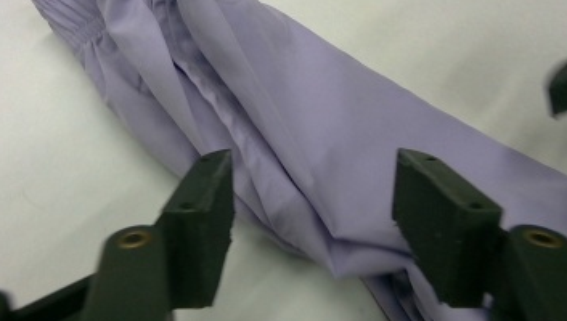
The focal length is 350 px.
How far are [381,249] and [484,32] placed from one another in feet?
0.582

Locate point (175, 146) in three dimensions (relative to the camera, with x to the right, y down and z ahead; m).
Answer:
(-0.043, -0.006, 0.140)

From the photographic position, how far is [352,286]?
137mm

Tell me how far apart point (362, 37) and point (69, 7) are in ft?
0.502

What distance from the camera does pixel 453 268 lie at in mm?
72

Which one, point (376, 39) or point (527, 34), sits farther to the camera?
point (527, 34)

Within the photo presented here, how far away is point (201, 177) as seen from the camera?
84 mm

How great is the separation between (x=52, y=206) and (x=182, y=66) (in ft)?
0.251

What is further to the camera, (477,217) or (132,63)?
(132,63)

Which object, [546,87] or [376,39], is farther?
[376,39]

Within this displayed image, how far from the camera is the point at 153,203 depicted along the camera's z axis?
14.4cm

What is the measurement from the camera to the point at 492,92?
0.198 metres

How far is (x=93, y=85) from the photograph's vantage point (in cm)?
16.6

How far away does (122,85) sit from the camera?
5.70 inches

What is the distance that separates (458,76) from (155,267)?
199 mm

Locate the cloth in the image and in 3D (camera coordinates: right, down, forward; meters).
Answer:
(331, 143), at (0.022, -0.008, 0.159)

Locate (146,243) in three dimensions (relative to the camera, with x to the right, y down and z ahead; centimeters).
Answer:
(-2.6, 1.6, 6.7)

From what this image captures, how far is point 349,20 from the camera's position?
21.0cm
